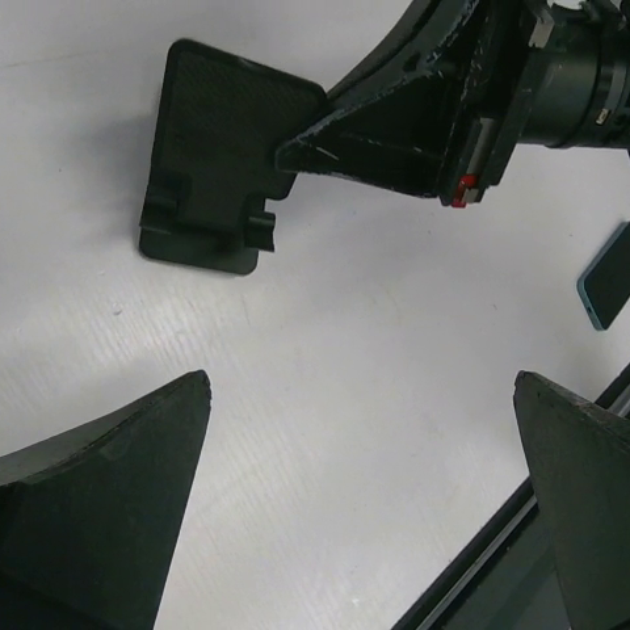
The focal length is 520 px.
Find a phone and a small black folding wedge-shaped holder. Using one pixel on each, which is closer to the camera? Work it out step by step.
Phone: pixel (609, 281), depth ≈ 59.6 cm
Small black folding wedge-shaped holder: pixel (230, 108), depth ≈ 23.3 cm
Compare the depths: 23.3 < 59.6
Closer: small black folding wedge-shaped holder
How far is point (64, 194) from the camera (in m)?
0.281
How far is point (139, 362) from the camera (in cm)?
29.9
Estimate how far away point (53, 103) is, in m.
0.279
